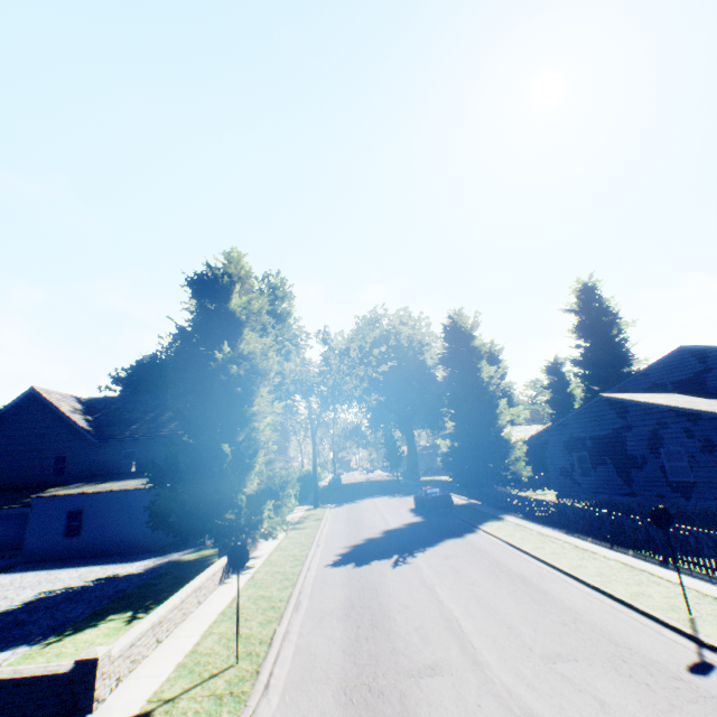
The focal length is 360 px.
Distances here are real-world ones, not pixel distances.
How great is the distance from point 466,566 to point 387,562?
124 inches

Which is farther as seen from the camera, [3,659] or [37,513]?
[37,513]

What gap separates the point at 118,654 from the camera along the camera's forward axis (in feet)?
23.7

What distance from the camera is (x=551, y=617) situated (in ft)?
29.0

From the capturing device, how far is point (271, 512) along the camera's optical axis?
15453 millimetres

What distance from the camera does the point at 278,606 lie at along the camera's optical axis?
1059 centimetres

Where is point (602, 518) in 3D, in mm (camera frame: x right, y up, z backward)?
(10174, -6666, -14969)

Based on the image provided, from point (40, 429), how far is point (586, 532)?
35.9 meters

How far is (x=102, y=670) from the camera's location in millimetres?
6695

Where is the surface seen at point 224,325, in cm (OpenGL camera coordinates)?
(-701, 173, -1877)

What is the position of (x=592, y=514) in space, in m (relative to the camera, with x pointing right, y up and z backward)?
(10.15, -6.79, -15.58)

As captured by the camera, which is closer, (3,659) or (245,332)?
(3,659)

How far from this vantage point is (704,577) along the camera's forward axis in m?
10.3

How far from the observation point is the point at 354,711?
608 cm

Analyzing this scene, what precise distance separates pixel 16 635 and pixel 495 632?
13190 mm

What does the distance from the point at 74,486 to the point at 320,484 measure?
48416 millimetres

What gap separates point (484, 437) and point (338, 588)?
749 inches

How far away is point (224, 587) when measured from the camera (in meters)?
12.7

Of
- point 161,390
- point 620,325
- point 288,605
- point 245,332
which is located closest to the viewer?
point 288,605

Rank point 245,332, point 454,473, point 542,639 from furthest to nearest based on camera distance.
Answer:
point 454,473 → point 245,332 → point 542,639

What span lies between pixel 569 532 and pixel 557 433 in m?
8.55

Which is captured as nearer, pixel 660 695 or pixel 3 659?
pixel 660 695

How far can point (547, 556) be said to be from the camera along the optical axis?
43.9 ft
